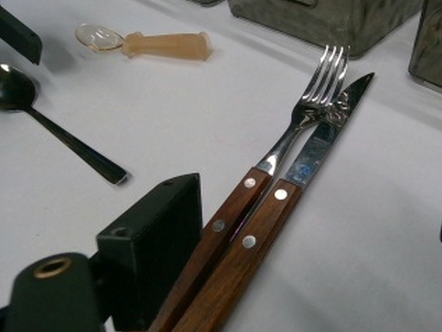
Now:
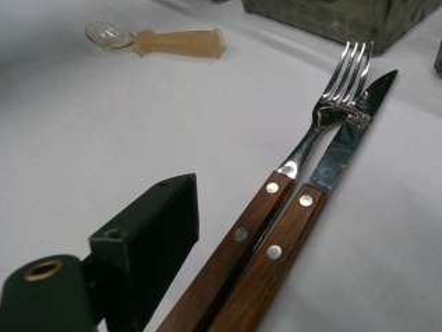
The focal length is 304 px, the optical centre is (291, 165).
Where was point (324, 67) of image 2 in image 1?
[305, 70]
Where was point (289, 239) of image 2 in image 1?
[263, 230]
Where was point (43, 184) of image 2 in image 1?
[32, 180]
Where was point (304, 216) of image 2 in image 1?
[278, 209]
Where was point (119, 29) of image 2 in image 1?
[109, 32]
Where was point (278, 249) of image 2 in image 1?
[252, 239]
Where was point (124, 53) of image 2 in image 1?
[113, 55]
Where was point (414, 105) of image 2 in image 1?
[388, 106]
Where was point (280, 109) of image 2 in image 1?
[262, 109]
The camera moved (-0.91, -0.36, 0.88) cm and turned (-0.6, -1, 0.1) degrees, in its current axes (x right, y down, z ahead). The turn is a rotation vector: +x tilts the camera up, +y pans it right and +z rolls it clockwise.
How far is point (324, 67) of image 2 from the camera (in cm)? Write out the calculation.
Same point in image 1: (305, 70)
Lens distortion: small
Corrected for the turn = (305, 70) rotated by (0.6, 1, -0.1) degrees = (310, 66)
Parallax in x = 310 - 324 = -14 px
Pixels from centre = 310 - 291 = 19 px
Depth = (focal length * move right - pixels from centre * move ahead) / parallax = (304 * (-0.91) - 19 * 0.88) / (-14) = (-276.64 - 16.72) / (-14) = -293.36 / (-14) = 21.0 cm
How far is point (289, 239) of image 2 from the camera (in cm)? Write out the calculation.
Same point in image 1: (263, 230)
Lens distortion: small
Corrected for the turn = (263, 230) rotated by (0.6, 1, -0.1) degrees = (269, 227)
Parallax in x = 269 - 289 = -20 px
Pixels from centre = 269 - 291 = -22 px
Depth = (focal length * move right - pixels from centre * move ahead) / parallax = (304 * (-0.91) - (-22) * 0.88) / (-20) = (-276.64 - (-19.36)) / (-20) = -257.28 / (-20) = 12.9 cm
